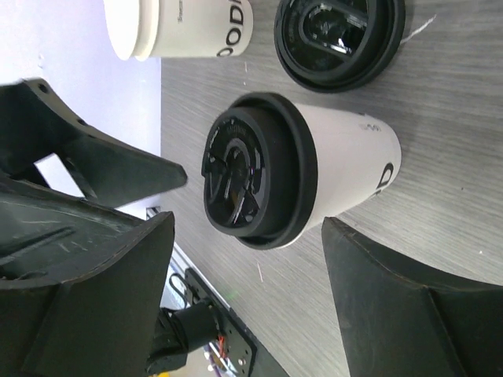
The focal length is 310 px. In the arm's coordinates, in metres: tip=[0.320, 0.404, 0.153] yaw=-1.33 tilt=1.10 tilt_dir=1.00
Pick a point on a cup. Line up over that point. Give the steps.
Cup: pixel (287, 165)
Going straight down, the gripper lands at: (257, 222)
Gap right in the picture ≈ 0.009 m
Gap up in the picture ≈ 0.029 m
Picture right, in the arm's axes = (cos(yaw), sin(yaw)) = (cos(-1.33), sin(-1.33)) = (0.238, -0.971)
Picture up, in the arm's axes = (-sin(yaw), cos(yaw)) = (0.971, 0.238)
Move = gap right · picture right + gap up · picture up = 0.009 · (0.238, -0.971) + 0.029 · (0.971, 0.238) = (0.030, -0.002) m
Goal = tip + move = (0.320, 0.404) + (0.030, -0.002) = (0.350, 0.402) m
Distance to move = √(0.030² + (-0.002)²) = 0.030 m
Lined up before moving (within 0.02 m)? 0.030 ≥ 0.02, so no
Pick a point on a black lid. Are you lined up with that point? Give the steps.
Black lid: pixel (334, 43)
Going straight down, the gripper lands at: (257, 222)
Gap right in the picture ≈ -0.028 m (measured parallel to the ground, though from here the point appears right of the landing spot)
Gap up in the picture ≈ 0.105 m
Picture right, in the arm's axes = (cos(yaw), sin(yaw)) = (cos(-1.33), sin(-1.33)) = (0.238, -0.971)
Picture up, in the arm's axes = (-sin(yaw), cos(yaw)) = (0.971, 0.238)
Move = gap right · picture right + gap up · picture up = -0.028 · (0.238, -0.971) + 0.105 · (0.971, 0.238) = (0.095, 0.052) m
Goal = tip + move = (0.320, 0.404) + (0.095, 0.052) = (0.415, 0.456) m
Distance to move = √(0.095² + 0.052²) = 0.108 m
Lined up (within 0.02 m)? 0.108 ≥ 0.02, so no
